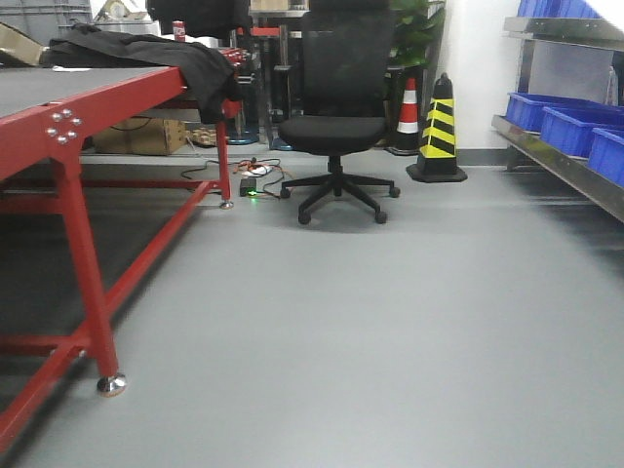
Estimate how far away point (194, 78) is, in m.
1.903
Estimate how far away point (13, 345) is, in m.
1.339
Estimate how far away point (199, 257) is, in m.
2.079
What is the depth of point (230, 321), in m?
1.636
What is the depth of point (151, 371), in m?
1.413
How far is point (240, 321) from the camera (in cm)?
163.8
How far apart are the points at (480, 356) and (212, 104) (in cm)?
145.1
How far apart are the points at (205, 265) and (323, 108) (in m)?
1.154
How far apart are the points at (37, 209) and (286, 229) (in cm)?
130.2
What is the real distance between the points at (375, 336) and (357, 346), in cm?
7.6
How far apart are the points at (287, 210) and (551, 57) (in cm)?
183.8
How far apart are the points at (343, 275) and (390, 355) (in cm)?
51.6
